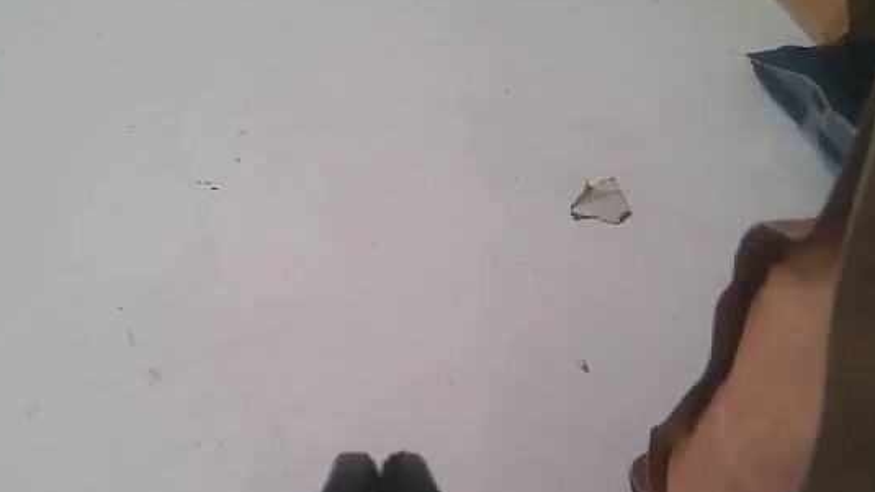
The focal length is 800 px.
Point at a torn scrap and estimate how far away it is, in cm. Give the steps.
Location: (601, 198)
Opposite edges: (573, 201), (627, 201)
Size in pixels = 627 - 573 = 54 px
True size ≈ 1.9 cm
Distance from the camera = focal length * true size / size in pixels = 800 * 1.9 / 54 = 28.1 cm
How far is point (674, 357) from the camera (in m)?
0.25
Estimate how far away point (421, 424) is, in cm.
23.8
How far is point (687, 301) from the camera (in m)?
0.27
